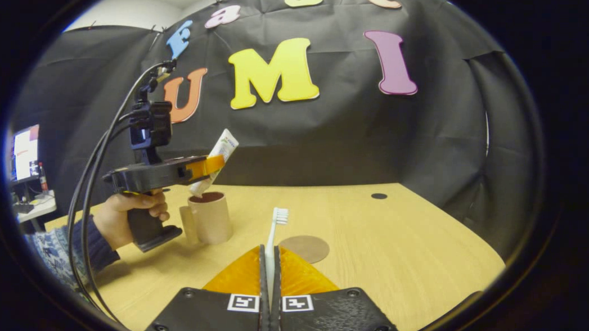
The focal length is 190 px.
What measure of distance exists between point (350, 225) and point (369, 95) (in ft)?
1.539

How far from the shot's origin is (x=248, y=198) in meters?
0.552

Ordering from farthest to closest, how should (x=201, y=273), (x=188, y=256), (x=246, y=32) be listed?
(x=246, y=32)
(x=188, y=256)
(x=201, y=273)

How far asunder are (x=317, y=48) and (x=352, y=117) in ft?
1.111

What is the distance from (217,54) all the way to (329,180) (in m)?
0.830

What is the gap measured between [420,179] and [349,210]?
38.4cm

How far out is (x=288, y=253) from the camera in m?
0.125

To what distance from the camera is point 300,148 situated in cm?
64.9

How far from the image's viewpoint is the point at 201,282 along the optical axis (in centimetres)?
17.6

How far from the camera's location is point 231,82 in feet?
2.178

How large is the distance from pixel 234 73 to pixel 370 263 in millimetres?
836

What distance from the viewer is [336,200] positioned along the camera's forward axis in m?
0.507

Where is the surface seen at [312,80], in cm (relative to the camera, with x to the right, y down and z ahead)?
(7.1, -34.1, 58.2)

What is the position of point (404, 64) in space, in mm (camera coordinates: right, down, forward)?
(408, -408, 461)

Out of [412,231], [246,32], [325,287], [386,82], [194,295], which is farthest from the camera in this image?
[246,32]

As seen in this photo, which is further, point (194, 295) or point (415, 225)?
point (415, 225)

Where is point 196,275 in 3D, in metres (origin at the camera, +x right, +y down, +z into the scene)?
(-0.138, 0.183, 0.190)

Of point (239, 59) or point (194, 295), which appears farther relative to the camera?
point (239, 59)

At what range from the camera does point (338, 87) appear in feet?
1.844

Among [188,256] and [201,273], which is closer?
[201,273]

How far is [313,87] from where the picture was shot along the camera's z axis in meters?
0.587

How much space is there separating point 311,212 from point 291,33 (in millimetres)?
771

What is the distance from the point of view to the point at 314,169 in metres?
0.666
